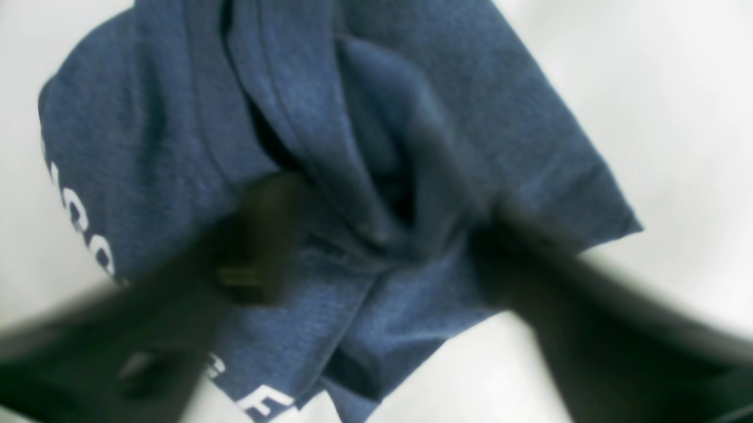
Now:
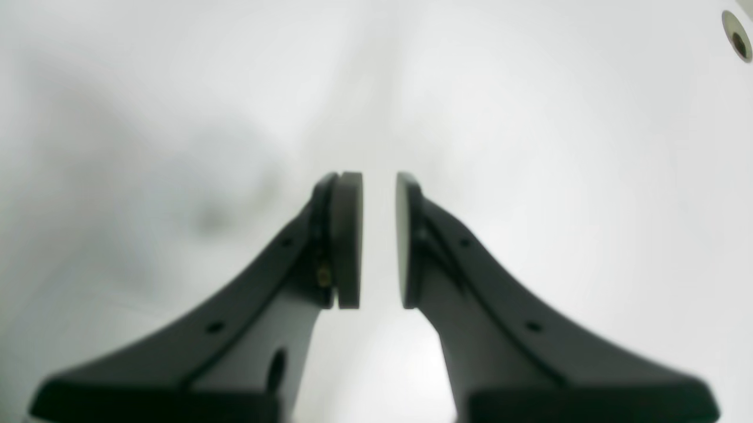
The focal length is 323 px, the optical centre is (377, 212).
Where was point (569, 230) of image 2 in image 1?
out of view
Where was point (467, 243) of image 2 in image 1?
on the gripper
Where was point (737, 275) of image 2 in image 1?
out of view
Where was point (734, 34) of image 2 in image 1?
out of view
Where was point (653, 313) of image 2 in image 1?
out of view
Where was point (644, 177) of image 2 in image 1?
out of view
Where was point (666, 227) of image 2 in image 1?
out of view
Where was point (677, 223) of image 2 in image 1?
out of view
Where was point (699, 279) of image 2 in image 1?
out of view
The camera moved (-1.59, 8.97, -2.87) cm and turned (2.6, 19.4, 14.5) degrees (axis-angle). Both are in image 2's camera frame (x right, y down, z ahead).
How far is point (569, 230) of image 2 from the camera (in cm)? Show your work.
Same point in image 1: out of view, so can't triangulate
Estimated depth: about 25.9 cm
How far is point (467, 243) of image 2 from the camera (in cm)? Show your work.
Same point in image 1: it moves with the camera, so can't triangulate
Estimated depth: about 8.4 cm
